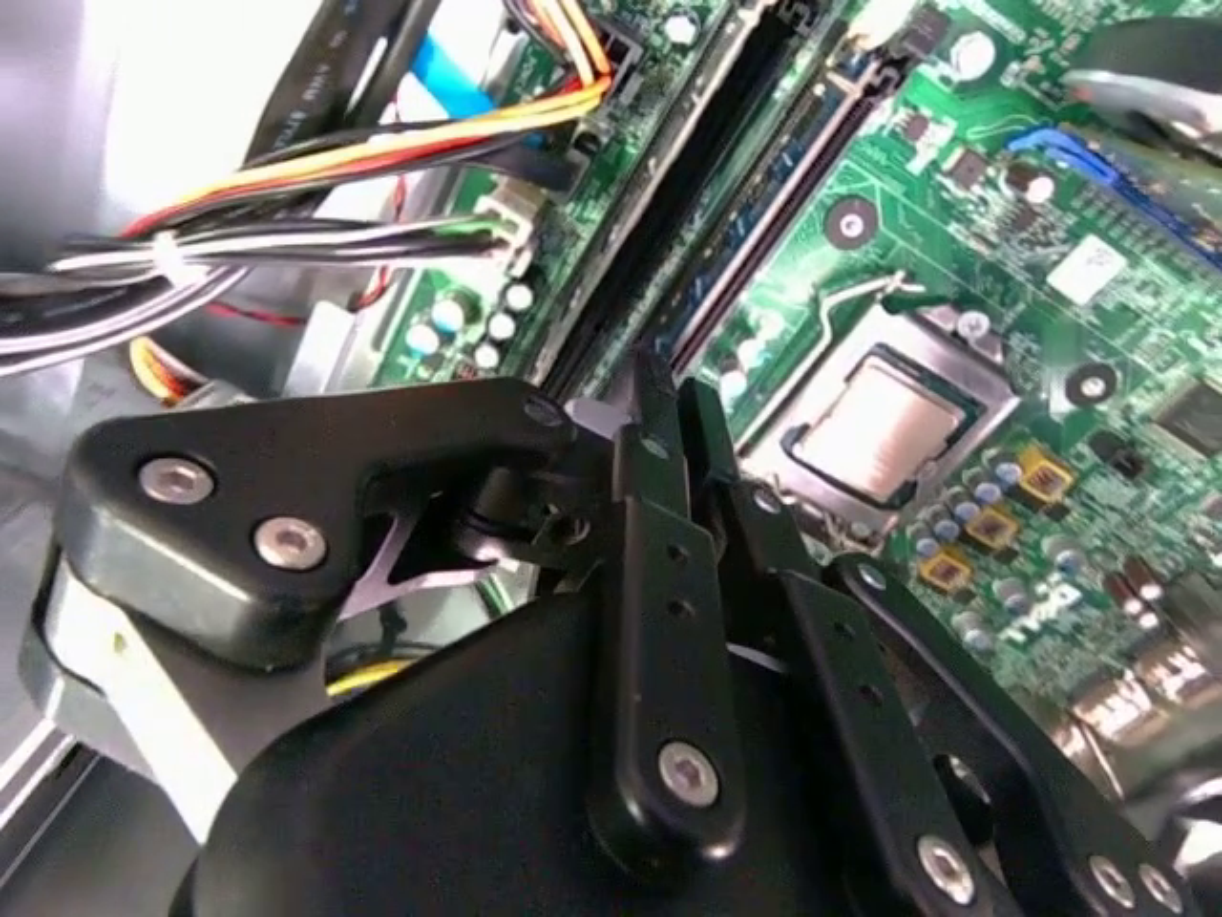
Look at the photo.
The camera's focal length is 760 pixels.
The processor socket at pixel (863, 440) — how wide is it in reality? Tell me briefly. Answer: Roughly 0.06 m.
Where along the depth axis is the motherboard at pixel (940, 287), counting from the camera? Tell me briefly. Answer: Estimated at 0.18 m.
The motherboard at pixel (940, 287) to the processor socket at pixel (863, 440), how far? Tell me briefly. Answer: Straight line: 0.04 m.
